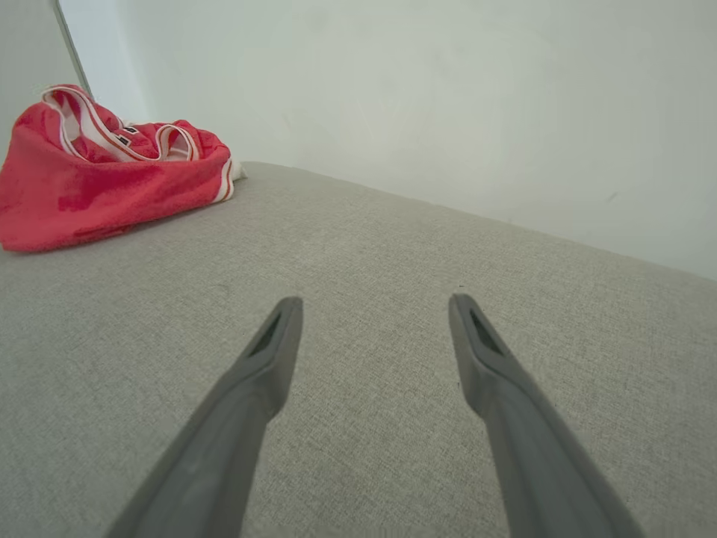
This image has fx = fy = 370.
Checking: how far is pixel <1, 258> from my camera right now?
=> About 36.9cm.
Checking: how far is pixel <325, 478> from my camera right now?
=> About 15.4cm.
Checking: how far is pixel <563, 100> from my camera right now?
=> About 44.1cm.
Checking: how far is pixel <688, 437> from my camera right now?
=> About 14.7cm.
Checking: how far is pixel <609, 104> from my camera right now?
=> About 41.3cm.
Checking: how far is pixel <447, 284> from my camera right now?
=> About 25.9cm.
